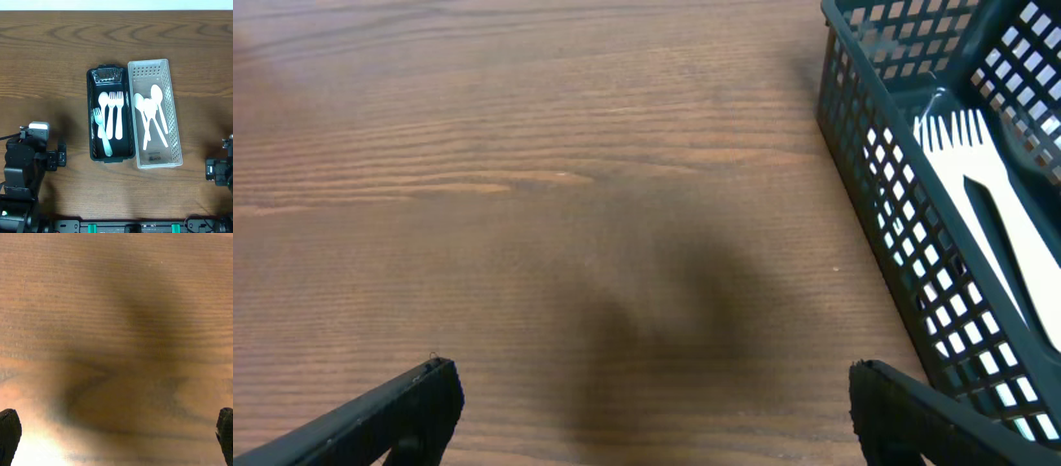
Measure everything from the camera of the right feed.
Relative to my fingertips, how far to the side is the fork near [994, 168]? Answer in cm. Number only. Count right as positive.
+21.9
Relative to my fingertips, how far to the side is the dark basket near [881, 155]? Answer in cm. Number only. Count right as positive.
+12.4
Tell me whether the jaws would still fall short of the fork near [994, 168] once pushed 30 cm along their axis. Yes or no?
no
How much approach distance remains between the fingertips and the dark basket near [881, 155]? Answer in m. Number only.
0.148
